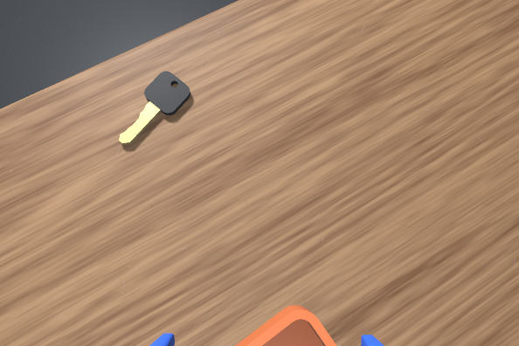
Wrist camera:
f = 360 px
[request] How far in front of the tool tip does the key sit along the approach axis, ignoring sideways offset in inches? Leave out the unit.
[reply] 3.5
[request] What is the vertical displacement of the key from the gripper axis in the gripper's frame in inches? Leave out the unit. Use signs: + is down.
[reply] -3.4
[request] Check whether the end effector's approach axis comes within 2 inches of the point at <270, 316>.
[reply] yes
[request] Quick one: fingertip distance to the point at <397, 43> in inches? Leave out the unit.
[reply] 7.6
[request] What direction, left or right, puts the gripper in line with the key?
[reply] left
